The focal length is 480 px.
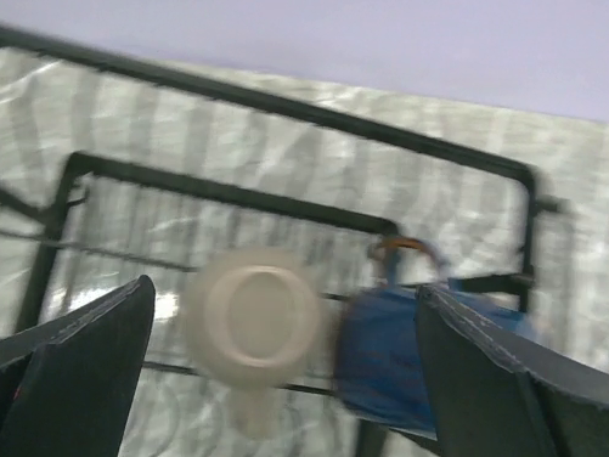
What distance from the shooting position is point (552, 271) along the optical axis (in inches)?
20.11

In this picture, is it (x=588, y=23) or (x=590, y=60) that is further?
(x=590, y=60)

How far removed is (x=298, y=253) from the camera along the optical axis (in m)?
0.448

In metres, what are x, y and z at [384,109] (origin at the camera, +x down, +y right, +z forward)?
(-0.124, 0.084, 0.501)

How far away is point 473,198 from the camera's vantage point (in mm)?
505

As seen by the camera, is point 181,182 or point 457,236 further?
point 457,236

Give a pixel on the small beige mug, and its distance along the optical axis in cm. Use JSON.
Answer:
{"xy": [253, 325], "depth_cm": 18.4}

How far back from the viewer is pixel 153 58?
0.463 m

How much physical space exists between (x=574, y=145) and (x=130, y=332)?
1.853 feet

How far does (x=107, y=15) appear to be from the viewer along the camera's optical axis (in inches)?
16.70

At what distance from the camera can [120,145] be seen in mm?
435

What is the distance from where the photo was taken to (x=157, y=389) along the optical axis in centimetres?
40.1

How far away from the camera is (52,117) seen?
42.7 cm

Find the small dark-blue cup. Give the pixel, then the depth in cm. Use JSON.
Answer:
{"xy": [383, 355], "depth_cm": 19.6}

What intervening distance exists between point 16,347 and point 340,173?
0.405 metres

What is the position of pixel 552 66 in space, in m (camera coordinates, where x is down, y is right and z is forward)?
(-0.157, 0.240, 0.460)

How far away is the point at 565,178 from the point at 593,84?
0.103 m

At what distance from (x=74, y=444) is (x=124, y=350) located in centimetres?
3.0
